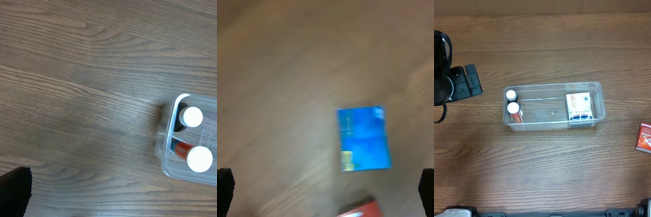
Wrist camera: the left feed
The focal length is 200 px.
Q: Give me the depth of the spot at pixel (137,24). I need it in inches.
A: It's 15.5 in away.
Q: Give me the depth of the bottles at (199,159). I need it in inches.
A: It's 9.7 in away.
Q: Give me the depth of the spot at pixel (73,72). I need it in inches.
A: It's 15.3 in away.
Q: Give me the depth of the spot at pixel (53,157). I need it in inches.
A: It's 15.1 in away.
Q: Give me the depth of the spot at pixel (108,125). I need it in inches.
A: It's 15.2 in away.
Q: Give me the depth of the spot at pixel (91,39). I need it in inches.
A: It's 15.4 in away.
